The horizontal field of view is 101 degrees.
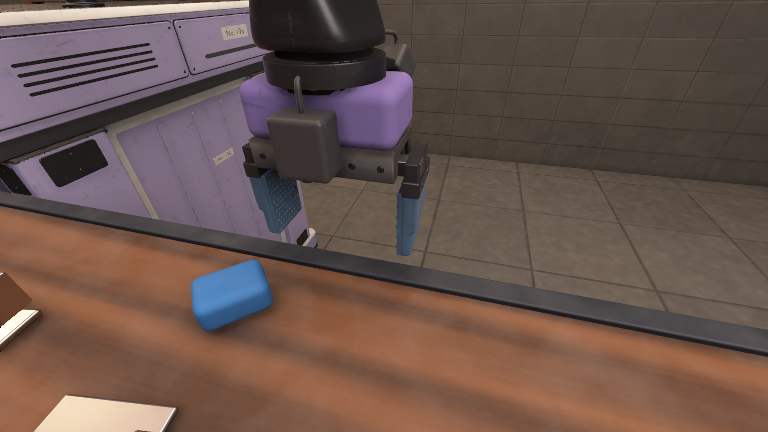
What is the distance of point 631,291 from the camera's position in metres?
1.227

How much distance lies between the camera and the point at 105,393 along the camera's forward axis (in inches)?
7.43

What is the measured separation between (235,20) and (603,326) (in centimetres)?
84.7

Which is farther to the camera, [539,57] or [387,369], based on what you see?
[539,57]

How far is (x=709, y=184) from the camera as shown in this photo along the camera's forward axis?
1.873 metres

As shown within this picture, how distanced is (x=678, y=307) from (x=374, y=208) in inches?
51.81

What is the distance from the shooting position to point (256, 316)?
0.232 meters

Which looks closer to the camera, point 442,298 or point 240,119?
point 442,298

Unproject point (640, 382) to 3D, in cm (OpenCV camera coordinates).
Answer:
(15.2, 9.9, 18.9)

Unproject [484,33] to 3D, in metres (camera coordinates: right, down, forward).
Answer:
(0.567, -1.029, 1.791)

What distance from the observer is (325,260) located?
27.2 cm

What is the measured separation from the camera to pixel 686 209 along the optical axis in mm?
1668

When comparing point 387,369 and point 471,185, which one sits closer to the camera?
point 387,369

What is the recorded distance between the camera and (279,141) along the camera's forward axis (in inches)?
6.59

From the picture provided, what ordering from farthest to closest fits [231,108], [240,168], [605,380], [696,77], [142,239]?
[696,77], [240,168], [231,108], [142,239], [605,380]

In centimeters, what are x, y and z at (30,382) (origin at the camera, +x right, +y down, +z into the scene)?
(-21.7, 10.2, 19.5)

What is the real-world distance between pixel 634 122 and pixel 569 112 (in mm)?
354

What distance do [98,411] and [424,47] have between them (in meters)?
2.106

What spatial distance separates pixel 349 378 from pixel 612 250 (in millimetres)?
1609

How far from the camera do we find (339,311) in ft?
0.769

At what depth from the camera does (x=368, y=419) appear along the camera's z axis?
6.89 inches

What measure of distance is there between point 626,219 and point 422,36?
4.911 ft

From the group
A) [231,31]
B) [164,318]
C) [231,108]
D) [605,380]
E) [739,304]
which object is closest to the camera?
[605,380]
